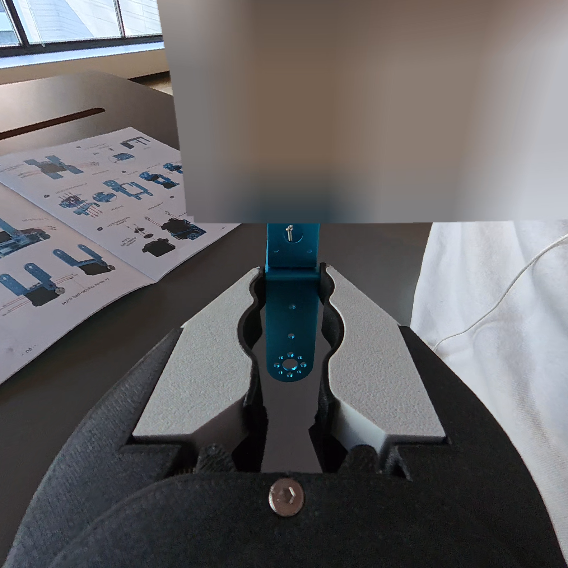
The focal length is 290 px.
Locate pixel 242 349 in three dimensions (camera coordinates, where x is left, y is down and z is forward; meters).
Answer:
(0.012, 0.020, 0.085)

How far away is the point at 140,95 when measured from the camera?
1.968 ft

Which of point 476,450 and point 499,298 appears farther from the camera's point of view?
point 499,298

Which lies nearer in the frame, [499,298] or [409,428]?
[409,428]

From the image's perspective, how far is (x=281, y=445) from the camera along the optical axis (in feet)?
0.634

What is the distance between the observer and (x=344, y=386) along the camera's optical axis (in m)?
0.073

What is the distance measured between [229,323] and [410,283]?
284 millimetres

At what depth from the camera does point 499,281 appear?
19.6 centimetres

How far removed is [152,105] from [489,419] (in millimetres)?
688

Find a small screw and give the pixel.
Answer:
[289,231]

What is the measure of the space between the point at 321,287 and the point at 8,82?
392.0cm

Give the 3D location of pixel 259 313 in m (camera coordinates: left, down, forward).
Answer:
(0.009, 0.011, 0.106)

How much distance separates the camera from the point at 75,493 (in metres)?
0.055

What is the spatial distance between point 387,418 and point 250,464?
15.2 cm

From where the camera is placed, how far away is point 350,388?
0.072 meters

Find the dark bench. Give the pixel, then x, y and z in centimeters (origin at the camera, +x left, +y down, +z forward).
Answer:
[63, 417], at (14.2, 8.7, 18.9)

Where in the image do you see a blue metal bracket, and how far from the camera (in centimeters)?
(291, 327), 14.0 centimeters

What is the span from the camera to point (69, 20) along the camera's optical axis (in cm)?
322.4

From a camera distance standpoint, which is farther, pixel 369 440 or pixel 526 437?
pixel 526 437

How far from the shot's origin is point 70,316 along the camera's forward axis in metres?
0.230
